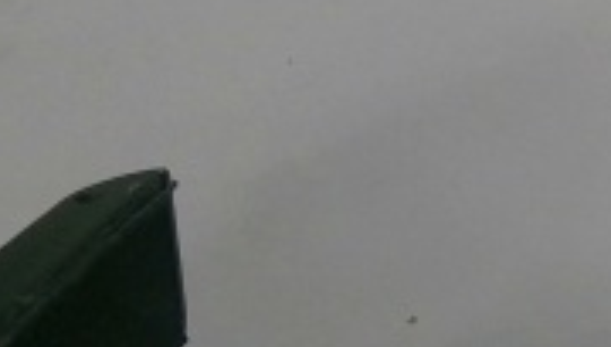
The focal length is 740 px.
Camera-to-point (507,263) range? 142mm.
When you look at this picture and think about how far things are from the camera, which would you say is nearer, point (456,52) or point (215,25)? Point (456,52) is closer.
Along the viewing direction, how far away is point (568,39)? It's about 171mm away.
